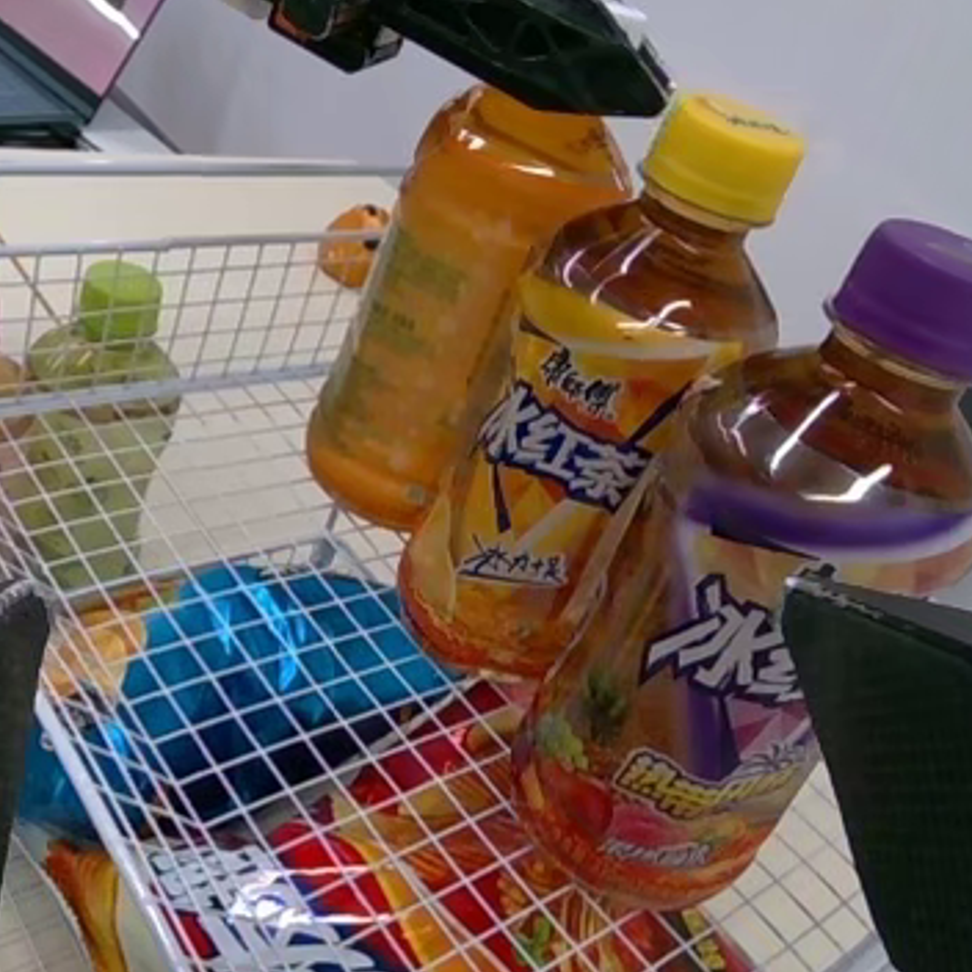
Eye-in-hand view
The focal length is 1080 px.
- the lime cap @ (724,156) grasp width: 2.9 cm
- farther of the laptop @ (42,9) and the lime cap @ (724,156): The laptop
